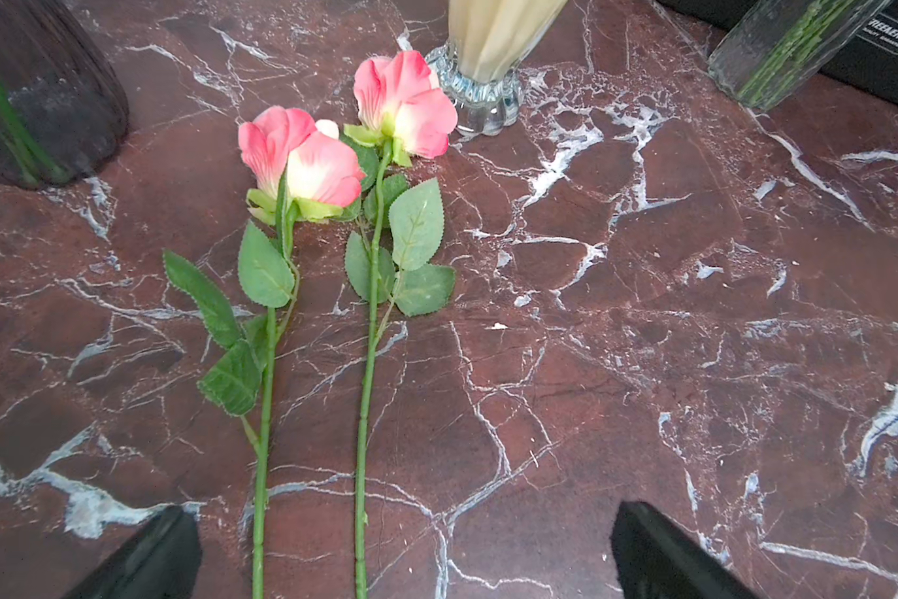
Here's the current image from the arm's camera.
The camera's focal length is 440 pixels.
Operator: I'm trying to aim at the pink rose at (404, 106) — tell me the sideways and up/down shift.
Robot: 1 mm left and 46 mm up in the gripper frame.
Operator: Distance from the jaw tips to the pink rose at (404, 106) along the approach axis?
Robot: 260 mm forward.
